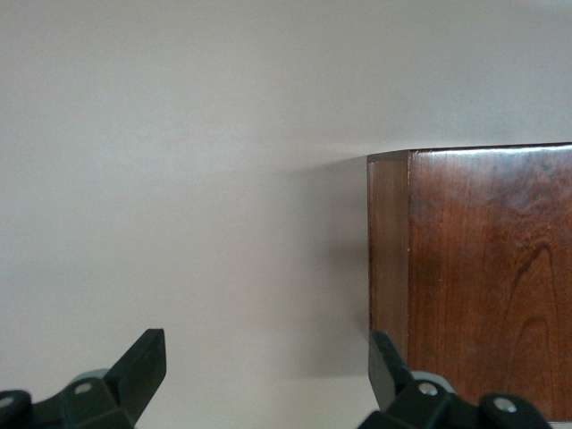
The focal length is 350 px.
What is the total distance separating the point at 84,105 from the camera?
58.0 centimetres

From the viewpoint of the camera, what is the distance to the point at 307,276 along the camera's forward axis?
622mm

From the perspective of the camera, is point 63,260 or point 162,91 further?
point 63,260

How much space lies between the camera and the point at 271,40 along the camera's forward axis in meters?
0.565

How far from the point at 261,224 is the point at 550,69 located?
0.547 meters

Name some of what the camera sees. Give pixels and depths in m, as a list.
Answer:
- box (483,287): 0.405 m

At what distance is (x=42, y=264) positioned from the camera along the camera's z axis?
0.621 m

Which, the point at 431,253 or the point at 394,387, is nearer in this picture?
the point at 394,387

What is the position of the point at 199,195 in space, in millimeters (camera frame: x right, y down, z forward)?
(-155, -40, 603)

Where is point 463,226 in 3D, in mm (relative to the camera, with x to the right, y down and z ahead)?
(200, 9, 394)

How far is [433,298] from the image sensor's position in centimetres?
40.7

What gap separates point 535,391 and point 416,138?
39.6 centimetres

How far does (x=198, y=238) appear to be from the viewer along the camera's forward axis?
61.3cm

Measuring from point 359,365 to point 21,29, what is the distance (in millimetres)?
822

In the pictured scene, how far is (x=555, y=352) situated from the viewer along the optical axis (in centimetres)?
41.7

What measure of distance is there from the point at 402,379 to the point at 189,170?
541mm

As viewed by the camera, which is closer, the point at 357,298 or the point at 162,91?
the point at 162,91

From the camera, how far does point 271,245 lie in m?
0.614
